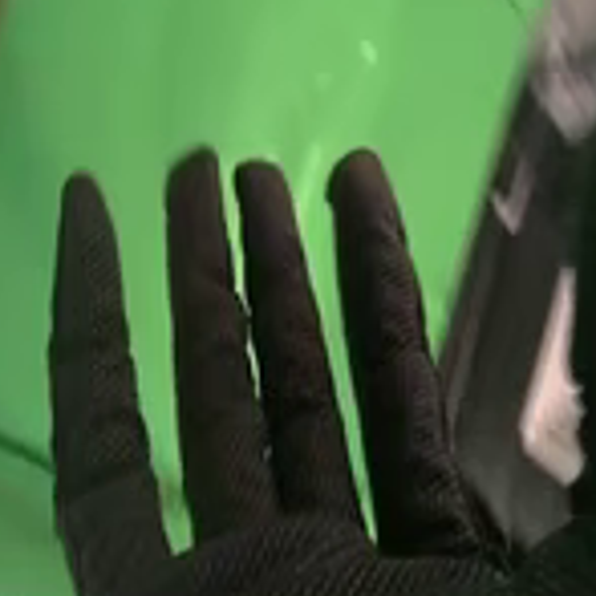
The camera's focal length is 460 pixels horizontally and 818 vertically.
point <504, 50> distance from lens (metres)	1.37
point <14, 581> distance from lens (metres)	1.17
point <427, 156> distance from lens (metres)	1.39
point <22, 480> distance from lens (metres)	1.17
point <448, 10> distance from lens (metres)	1.31
point <6, 30> distance from lens (metres)	1.02
